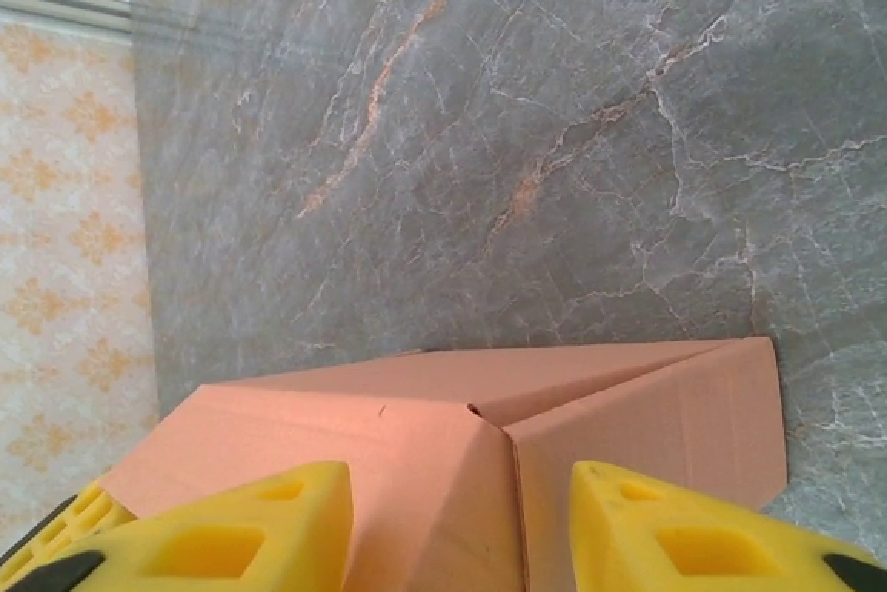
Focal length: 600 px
The lateral and vertical move bringing the gripper in line with the paper box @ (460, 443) is 0.0 inches to the left and 0.2 inches up.
